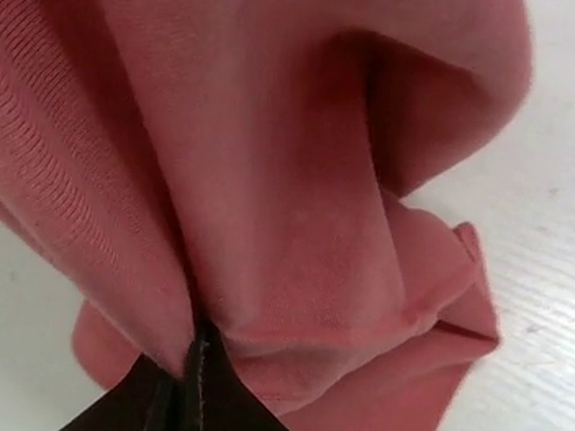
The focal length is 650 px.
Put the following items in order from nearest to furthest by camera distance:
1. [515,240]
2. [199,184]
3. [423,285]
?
[199,184] → [423,285] → [515,240]

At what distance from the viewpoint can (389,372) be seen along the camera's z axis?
22.9 centimetres

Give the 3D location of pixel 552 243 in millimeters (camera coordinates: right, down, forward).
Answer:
(94, 10, 242)

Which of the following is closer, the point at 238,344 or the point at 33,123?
the point at 33,123

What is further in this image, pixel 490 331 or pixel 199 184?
pixel 490 331

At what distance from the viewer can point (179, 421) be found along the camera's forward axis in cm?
9.6

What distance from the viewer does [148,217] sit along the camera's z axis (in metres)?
0.110

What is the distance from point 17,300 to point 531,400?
21.1 centimetres

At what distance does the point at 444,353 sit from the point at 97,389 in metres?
0.136

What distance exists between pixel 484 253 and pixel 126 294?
0.169 m

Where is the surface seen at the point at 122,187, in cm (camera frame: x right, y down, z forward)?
(-2.7, -0.4, 10.2)

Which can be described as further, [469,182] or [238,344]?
[469,182]

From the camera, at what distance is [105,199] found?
9.9 centimetres

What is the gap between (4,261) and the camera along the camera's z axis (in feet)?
0.937

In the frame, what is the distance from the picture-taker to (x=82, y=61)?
91mm

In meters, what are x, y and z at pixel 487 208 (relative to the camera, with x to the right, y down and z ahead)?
(0.074, -0.002, 0.251)

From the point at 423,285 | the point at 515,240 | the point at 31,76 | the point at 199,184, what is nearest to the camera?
the point at 31,76

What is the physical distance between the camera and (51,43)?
85mm

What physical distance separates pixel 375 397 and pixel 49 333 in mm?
139

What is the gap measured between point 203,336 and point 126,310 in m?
0.027

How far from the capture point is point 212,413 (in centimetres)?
9.1

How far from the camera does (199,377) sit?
10.7 centimetres
